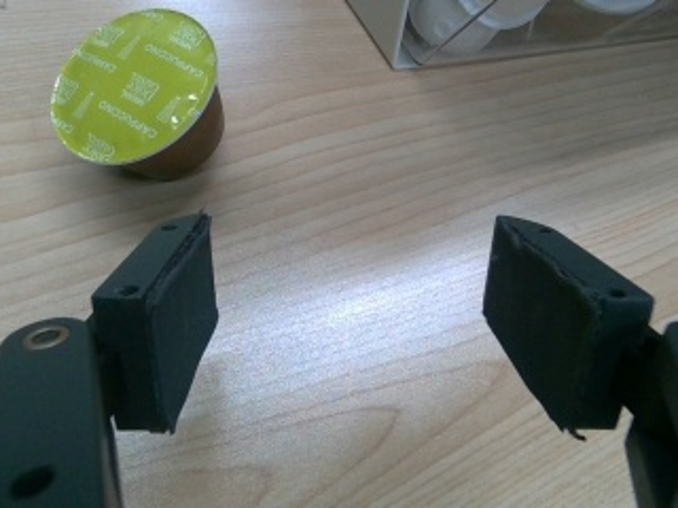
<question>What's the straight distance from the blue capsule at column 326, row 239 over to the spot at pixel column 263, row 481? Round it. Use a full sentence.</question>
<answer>I don't see any blue capsule in this image.</answer>
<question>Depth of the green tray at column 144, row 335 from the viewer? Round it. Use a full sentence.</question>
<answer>I can't tell, because I don't see any green tray.</answer>
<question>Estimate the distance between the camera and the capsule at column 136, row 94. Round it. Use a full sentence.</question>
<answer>Measured from the camera, the capsule at column 136, row 94 is 13 cm away.</answer>
